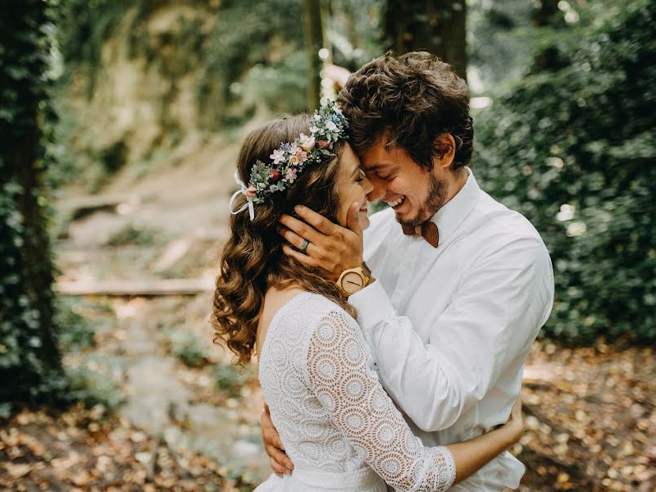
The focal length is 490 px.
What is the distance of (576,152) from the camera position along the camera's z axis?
604 centimetres

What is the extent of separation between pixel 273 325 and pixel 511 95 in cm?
614

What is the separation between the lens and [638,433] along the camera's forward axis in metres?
4.02

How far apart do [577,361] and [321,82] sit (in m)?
4.87

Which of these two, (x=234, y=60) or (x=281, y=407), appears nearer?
(x=281, y=407)

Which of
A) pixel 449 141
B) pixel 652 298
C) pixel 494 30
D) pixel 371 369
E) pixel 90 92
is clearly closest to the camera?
pixel 371 369

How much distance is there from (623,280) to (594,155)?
1.47m

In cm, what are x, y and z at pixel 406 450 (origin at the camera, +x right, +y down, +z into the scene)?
(26, 67, 163)

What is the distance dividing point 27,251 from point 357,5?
10649 mm

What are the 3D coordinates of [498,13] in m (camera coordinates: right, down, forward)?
(4.68, -6.38, 13.69)

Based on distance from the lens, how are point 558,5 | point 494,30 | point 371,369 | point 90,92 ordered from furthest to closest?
point 90,92
point 494,30
point 558,5
point 371,369

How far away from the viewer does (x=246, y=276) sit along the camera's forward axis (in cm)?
189

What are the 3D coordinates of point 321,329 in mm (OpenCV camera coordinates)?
(-23, 269, 1596)

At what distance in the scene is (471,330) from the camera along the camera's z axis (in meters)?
1.74

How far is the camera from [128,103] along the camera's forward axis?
694 inches

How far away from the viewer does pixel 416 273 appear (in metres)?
2.11

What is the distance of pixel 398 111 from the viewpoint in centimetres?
203

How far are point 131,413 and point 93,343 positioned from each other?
185 cm

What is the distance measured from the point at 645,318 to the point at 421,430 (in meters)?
4.54

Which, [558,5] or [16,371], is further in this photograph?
[558,5]

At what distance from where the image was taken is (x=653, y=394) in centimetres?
450

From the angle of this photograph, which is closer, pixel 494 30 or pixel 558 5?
pixel 558 5

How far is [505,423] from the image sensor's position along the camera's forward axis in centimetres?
197
